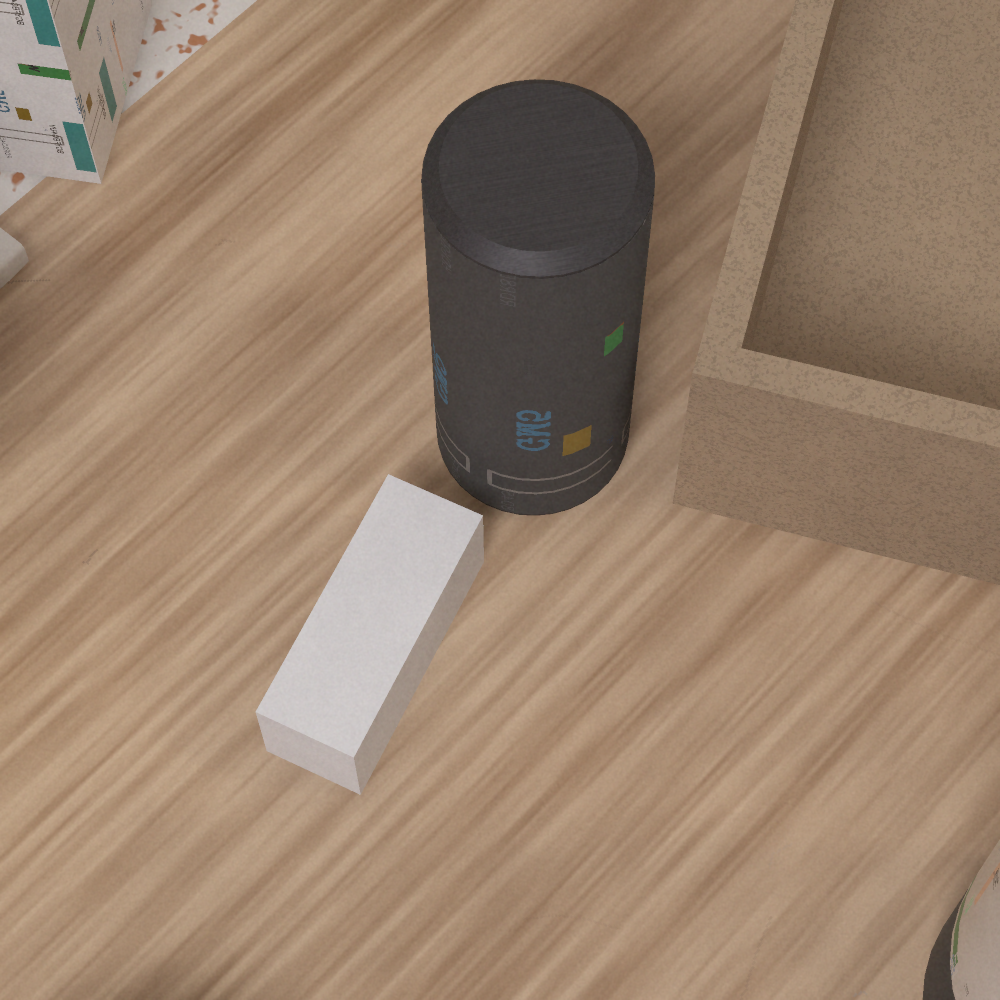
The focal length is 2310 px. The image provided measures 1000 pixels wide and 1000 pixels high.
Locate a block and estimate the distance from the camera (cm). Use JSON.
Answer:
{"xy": [372, 634], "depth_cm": 58.4}

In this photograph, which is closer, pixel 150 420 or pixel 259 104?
pixel 150 420

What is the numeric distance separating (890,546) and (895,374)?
0.180 ft

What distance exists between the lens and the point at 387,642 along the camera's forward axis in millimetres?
583

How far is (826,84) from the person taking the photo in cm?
68.7

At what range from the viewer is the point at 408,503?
0.599 metres

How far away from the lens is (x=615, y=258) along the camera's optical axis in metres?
0.517

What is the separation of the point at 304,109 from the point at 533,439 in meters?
0.159

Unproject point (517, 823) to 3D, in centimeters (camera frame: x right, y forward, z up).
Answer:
(0.4, 59.3, -8.3)

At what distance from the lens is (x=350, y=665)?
0.580 m

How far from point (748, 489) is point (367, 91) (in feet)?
0.583

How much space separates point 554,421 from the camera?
576 millimetres

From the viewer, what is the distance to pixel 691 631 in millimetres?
616

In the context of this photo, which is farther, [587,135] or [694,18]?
[694,18]

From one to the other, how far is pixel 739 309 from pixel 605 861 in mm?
144

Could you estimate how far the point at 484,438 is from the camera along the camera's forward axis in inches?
23.27

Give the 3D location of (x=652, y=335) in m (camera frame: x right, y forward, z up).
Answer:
(0.043, 0.654, 0.047)

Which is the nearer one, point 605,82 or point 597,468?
point 597,468
